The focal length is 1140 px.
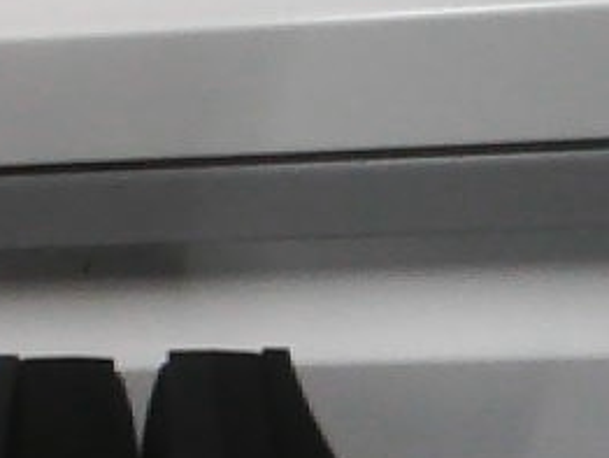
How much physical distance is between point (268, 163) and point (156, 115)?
2.0 centimetres

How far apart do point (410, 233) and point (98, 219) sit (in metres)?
0.049

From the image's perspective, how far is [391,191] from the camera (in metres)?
0.182

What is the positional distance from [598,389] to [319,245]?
5.4 cm

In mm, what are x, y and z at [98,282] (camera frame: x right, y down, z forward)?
(-35, 9, 197)

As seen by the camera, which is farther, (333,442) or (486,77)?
(333,442)

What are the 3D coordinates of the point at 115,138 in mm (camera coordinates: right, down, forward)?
(-28, -13, 167)

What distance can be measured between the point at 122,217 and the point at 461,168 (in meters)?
0.053

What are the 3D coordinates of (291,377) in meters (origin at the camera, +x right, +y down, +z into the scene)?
(-0.001, 0.014, 0.110)

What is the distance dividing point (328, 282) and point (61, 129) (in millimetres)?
58

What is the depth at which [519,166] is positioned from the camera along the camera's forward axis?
0.595 ft

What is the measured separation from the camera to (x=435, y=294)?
0.204 m

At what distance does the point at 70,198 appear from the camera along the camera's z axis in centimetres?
17.5

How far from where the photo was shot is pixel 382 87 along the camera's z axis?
168mm

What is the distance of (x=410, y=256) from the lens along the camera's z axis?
20.2cm

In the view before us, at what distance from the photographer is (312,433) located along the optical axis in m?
0.101

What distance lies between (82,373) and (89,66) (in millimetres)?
62

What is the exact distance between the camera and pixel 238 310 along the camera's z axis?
200 mm

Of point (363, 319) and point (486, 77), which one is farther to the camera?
point (363, 319)

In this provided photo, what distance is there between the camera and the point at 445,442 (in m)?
0.215
